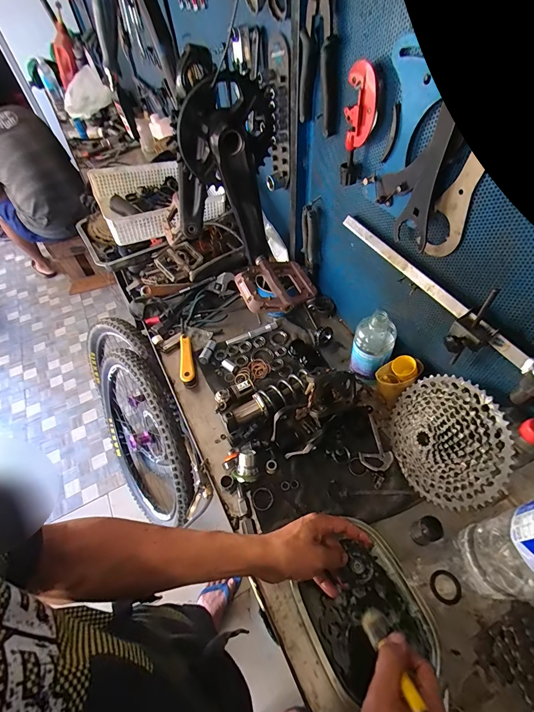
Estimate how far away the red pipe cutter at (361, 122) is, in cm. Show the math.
Edges: (361, 58), (354, 184)
Actual span parallel to the image plane ≈ 18.5 cm
Span in pixels = √((361 − 354)² + (184 − 58)²) = 126 px
Focal length ≈ 320 px
Depth = focal length × actual span ÷ span in pixels = 320 × 18.5 ÷ 126 = 47.0 cm
